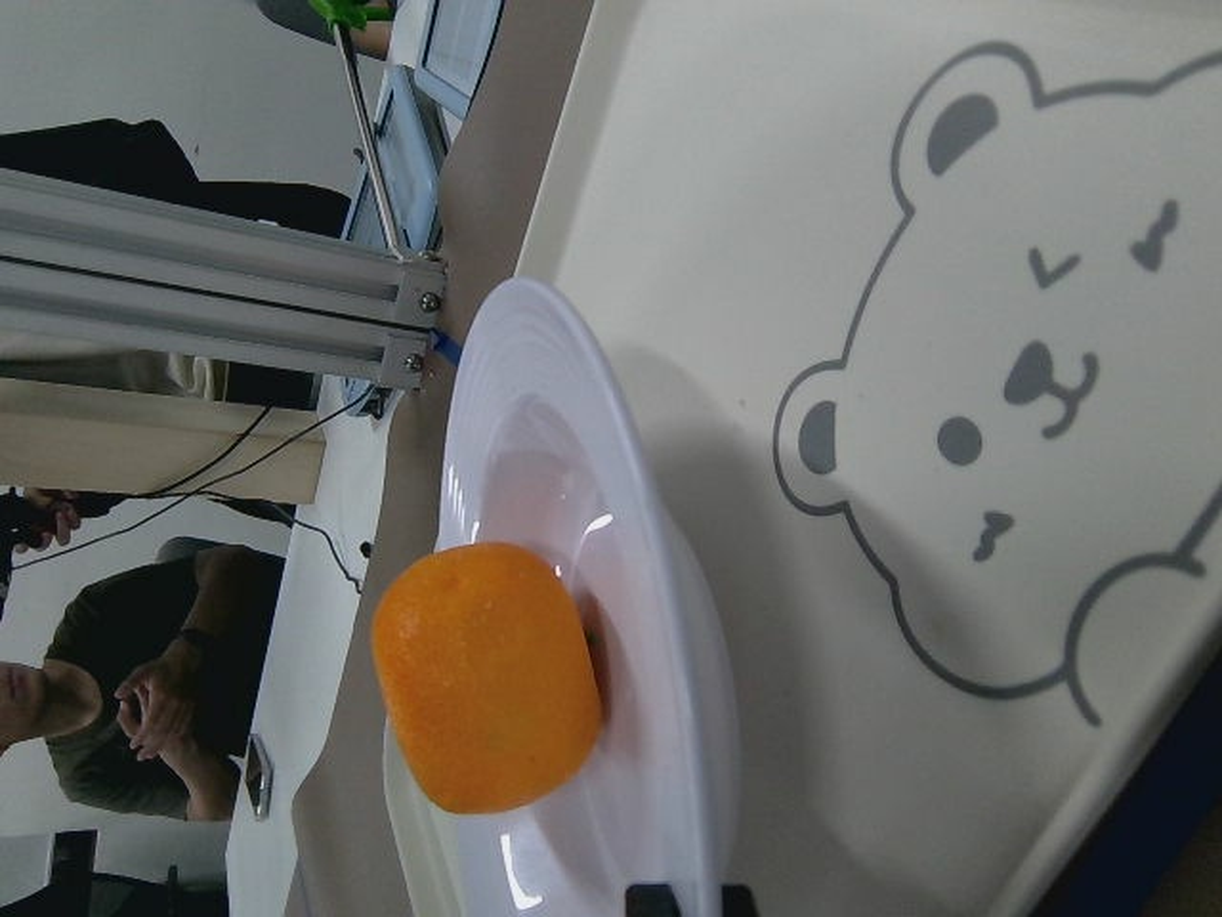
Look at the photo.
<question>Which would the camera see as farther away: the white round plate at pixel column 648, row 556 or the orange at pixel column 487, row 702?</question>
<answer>the orange</answer>
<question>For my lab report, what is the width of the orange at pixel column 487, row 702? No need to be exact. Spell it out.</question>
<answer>five centimetres</answer>
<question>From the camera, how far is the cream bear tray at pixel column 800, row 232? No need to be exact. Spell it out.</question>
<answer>twenty-two centimetres</answer>
